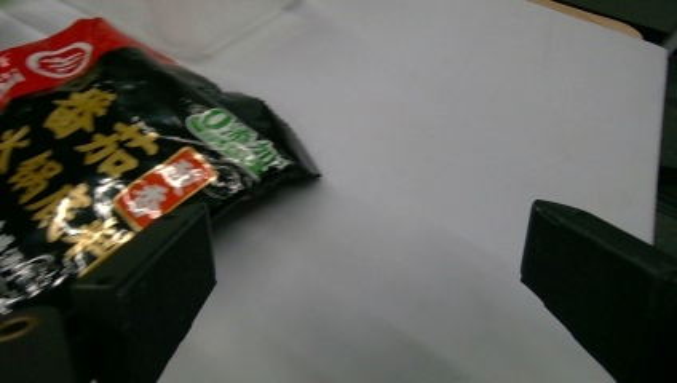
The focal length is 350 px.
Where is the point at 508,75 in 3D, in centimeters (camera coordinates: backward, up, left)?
(-24.0, 8.1, -11.9)

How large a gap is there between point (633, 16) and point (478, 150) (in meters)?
1.63

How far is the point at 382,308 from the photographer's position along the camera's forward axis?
0.446 feet

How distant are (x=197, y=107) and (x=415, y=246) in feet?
0.36

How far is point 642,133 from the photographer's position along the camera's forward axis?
0.708 feet

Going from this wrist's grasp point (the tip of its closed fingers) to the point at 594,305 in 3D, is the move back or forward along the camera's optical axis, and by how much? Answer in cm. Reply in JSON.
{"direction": "back", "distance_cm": 4.4}

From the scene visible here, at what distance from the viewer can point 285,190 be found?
16.4cm

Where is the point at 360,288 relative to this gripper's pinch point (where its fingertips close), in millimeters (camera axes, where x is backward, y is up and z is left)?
(-28, -32, 0)

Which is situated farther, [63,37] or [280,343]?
[63,37]

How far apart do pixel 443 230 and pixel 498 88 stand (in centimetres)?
12.7

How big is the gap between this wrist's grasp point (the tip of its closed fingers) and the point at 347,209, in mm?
49

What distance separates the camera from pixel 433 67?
9.37 inches

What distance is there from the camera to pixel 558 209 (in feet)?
0.27

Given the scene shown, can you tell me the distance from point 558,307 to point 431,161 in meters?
0.12

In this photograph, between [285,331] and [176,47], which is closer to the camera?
[285,331]

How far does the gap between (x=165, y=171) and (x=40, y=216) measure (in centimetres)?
4.0

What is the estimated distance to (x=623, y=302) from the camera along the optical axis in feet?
0.20

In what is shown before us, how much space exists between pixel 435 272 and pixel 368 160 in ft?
0.22

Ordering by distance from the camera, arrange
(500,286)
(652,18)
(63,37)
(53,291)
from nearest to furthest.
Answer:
(53,291) → (500,286) → (63,37) → (652,18)

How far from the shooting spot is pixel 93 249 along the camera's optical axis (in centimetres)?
10.9

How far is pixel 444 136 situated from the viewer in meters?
0.20

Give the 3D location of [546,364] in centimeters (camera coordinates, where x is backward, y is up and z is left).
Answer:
(-12.9, -6.5, -7.8)

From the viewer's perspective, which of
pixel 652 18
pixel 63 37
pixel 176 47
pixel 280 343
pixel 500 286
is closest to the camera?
pixel 280 343

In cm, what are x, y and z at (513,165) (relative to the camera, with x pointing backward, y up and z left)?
(-18.9, 1.4, -9.6)

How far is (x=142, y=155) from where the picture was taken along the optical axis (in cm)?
12.3

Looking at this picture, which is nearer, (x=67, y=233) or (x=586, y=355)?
(x=67, y=233)

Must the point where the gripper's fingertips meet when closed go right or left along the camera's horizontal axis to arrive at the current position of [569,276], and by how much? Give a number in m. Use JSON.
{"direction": "right", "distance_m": 0.041}
